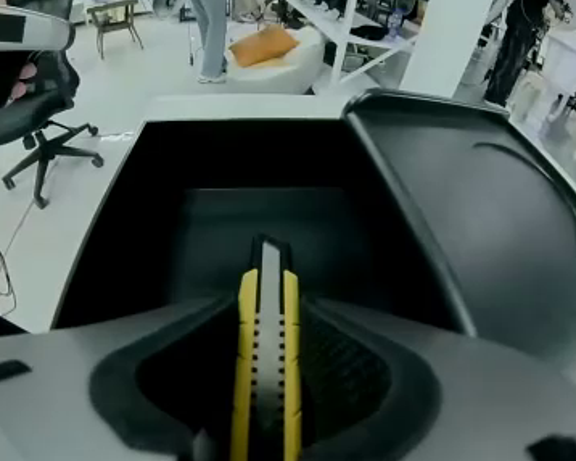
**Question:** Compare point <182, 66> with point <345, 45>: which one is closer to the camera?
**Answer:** Point <345, 45>.

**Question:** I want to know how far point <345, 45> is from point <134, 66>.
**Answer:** 224.7 cm.

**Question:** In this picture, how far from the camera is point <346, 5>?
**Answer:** 91.4 cm.

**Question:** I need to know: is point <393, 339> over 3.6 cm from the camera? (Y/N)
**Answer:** Y.

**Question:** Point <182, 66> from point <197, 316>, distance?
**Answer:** 276.1 cm.

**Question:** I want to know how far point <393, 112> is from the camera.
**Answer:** 11.8 cm.

